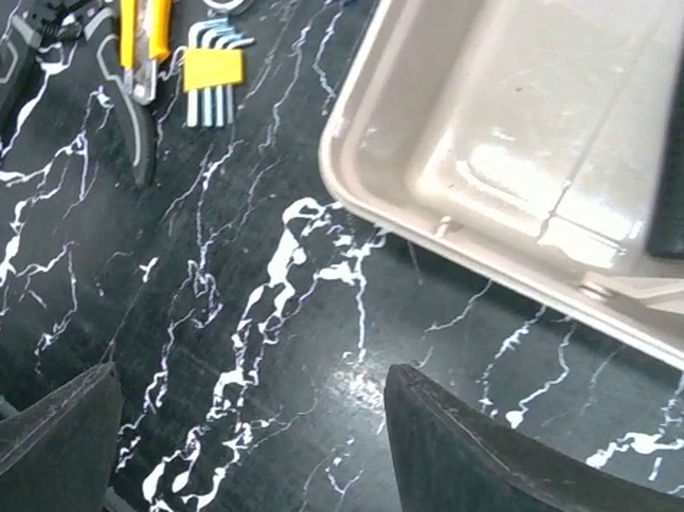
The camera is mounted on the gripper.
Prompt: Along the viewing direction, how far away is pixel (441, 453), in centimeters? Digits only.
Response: 10.5

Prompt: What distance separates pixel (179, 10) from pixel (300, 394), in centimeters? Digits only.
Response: 22.7

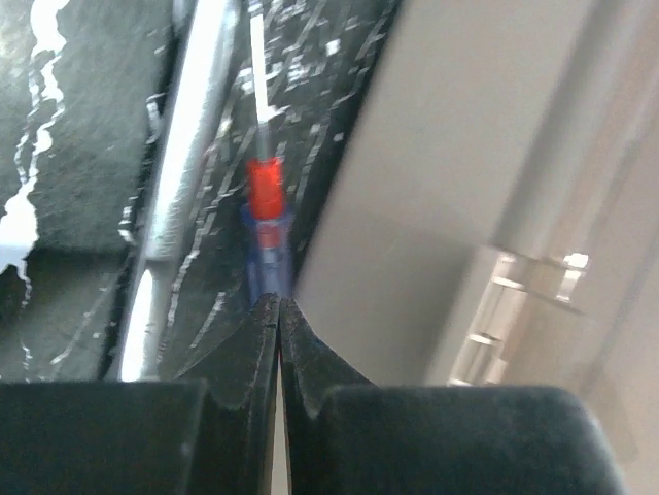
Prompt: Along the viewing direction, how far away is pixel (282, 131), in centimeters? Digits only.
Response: 18.9

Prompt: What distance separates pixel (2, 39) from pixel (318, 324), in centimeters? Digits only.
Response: 17.6

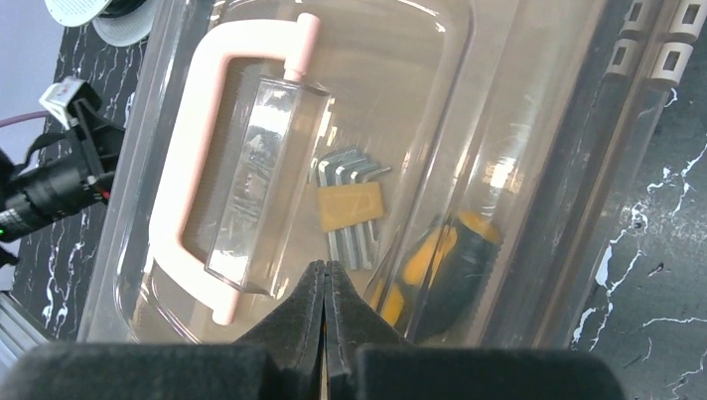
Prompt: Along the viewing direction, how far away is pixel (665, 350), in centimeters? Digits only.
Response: 27.4

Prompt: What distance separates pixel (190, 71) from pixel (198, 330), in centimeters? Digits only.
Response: 11.1

